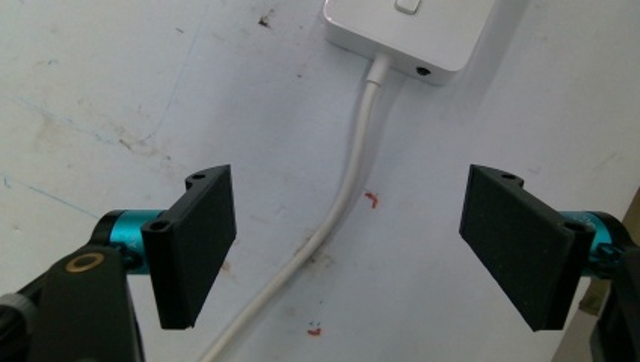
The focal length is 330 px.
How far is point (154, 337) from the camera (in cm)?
23.0
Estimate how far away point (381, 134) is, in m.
0.213
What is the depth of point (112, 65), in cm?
22.6
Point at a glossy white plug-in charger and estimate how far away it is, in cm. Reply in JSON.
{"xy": [424, 32], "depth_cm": 18.0}
